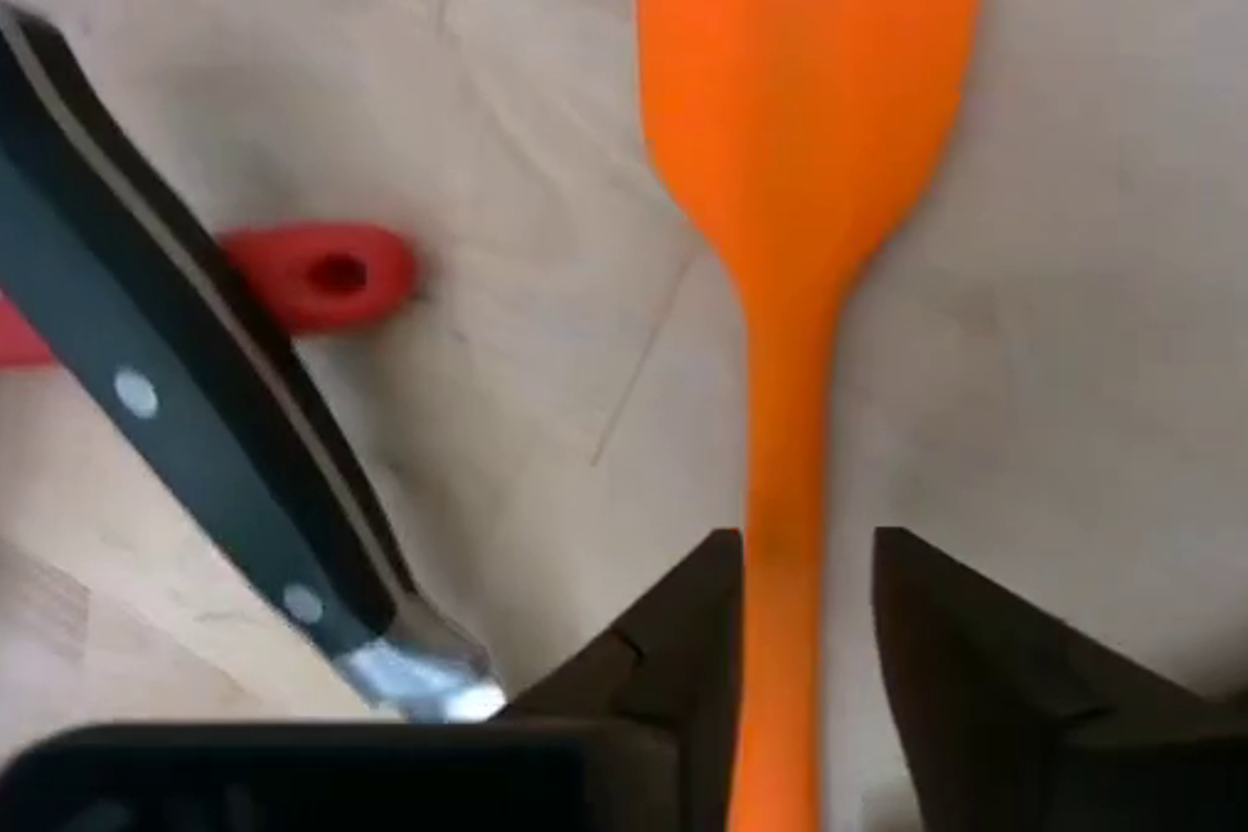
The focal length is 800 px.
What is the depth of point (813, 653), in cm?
12.0
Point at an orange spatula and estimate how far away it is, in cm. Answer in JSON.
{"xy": [801, 198], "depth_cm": 9.4}
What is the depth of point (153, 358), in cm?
10.1
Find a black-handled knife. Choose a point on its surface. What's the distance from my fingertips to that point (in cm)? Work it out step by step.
Where the fingertips would meet: at (804, 557), depth: about 10.9 cm
Black-handled knife: at (183, 397), depth: about 10.3 cm
Ahead = object depth - fingertip depth = 10.3 - 10.9 = -0.6 cm
Right of the fingertips: about -8.2 cm
Down from the fingertips: about -2.2 cm
Total distance = sqrt(ahead^2 + right^2 + down^2) = sqrt((-0.6)^2 + (-8.2)^2 + (-2.2)^2) = 8.5 cm
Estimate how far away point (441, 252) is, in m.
0.12
